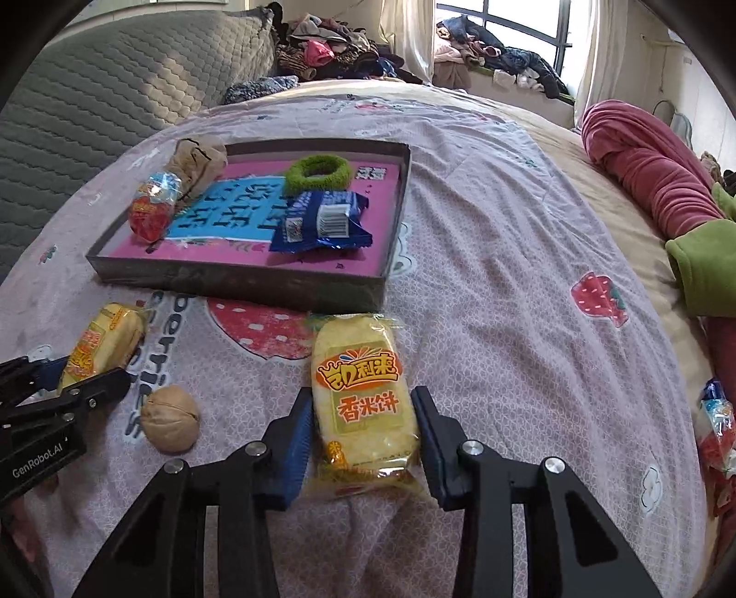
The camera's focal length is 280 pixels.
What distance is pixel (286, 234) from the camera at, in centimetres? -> Maybe 18.6 cm.
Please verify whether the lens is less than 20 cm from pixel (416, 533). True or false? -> True.
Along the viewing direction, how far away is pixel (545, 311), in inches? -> About 6.5 in from the camera.
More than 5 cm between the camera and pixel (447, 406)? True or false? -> True.
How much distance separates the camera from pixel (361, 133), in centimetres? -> 35.6 cm or so.
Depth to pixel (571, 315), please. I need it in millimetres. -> Looks like 164 mm.
